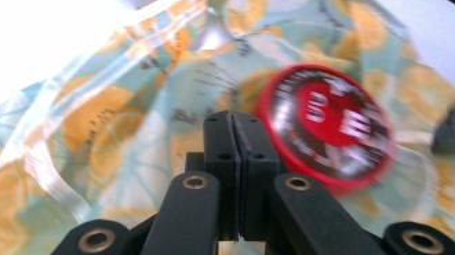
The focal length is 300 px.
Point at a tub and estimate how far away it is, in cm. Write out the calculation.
Position in the image: (328, 124)
Opposite edges: (265, 89), (389, 163)
Apparent size = sqrt((389 - 265)^2 + (163 - 89)^2) = 144 px
Actual size: about 6.4 cm
Depth = focal length * actual size / apparent size = 300 * 6.4 / 144 = 13.3 cm
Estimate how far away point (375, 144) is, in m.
0.133
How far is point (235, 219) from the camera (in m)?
0.087
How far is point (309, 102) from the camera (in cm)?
13.5
